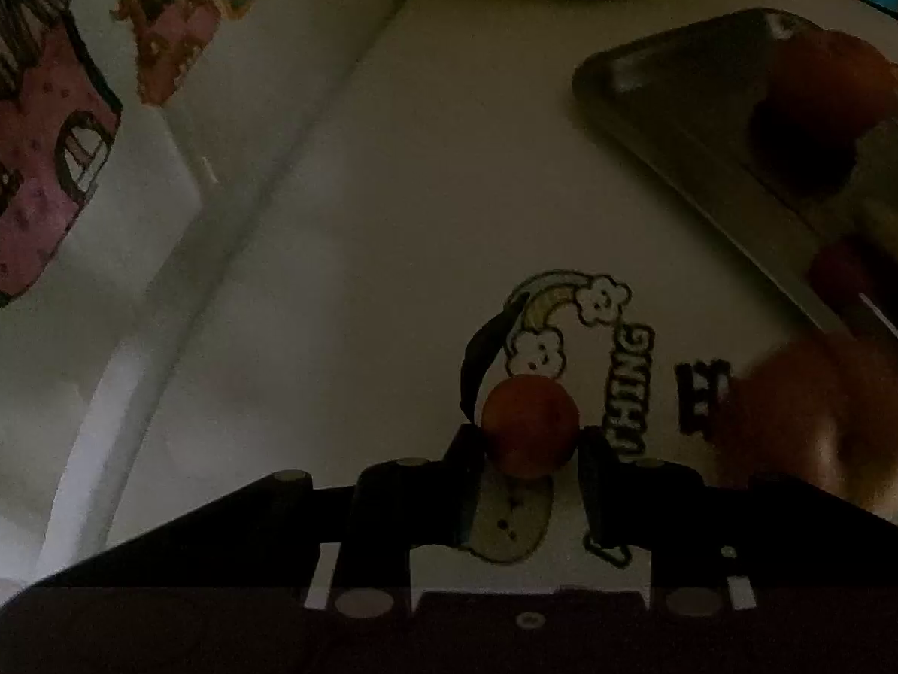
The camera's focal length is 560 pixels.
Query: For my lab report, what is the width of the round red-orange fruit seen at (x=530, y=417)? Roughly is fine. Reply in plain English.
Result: The round red-orange fruit seen at (x=530, y=417): about 3 cm.
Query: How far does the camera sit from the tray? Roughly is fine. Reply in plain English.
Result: 28 cm or so.
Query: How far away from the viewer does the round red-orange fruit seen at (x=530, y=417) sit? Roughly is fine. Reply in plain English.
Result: It's about 15 cm away.
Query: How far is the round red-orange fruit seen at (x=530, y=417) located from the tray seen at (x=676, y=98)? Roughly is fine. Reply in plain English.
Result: Roughly 21 cm in a straight line.
